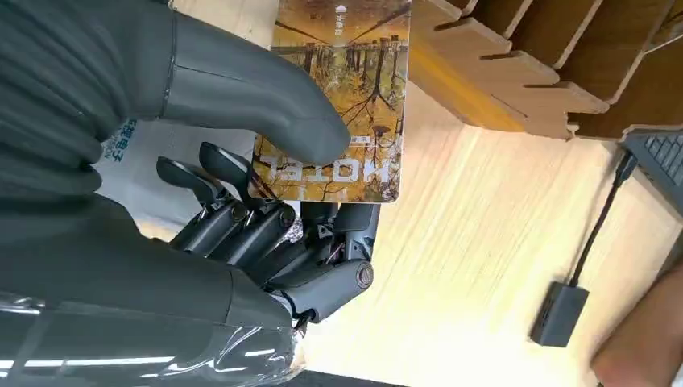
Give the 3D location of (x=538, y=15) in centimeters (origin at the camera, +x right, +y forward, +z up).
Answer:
(9.3, 16.4, 8.6)

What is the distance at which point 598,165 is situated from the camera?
34.9cm

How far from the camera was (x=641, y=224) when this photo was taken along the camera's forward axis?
0.405 metres

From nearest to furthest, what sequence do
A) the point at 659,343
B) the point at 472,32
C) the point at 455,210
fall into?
the point at 472,32
the point at 455,210
the point at 659,343

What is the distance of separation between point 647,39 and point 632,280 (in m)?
0.399

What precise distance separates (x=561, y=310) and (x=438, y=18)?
34.2 centimetres

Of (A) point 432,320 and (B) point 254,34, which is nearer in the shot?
(B) point 254,34

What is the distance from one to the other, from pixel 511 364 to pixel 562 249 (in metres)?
0.134

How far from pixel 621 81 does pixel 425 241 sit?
0.525 ft

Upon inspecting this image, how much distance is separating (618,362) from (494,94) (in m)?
0.400

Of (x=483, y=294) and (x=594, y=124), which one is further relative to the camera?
(x=483, y=294)

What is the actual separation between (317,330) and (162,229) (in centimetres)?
12.5

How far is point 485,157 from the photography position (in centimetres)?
27.7

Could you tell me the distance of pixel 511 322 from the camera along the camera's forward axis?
350mm

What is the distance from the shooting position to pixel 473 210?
287mm

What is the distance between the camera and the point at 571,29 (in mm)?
146

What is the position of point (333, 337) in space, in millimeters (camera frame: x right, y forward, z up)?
(-6, 256, -104)

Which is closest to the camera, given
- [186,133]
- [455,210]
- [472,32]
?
[472,32]

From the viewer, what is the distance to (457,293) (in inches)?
11.97

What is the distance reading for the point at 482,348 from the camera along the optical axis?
34.1 cm

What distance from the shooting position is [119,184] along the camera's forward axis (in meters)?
0.194

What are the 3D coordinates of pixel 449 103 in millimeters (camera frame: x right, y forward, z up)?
(73, 237, 63)

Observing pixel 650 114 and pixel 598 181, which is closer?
pixel 650 114
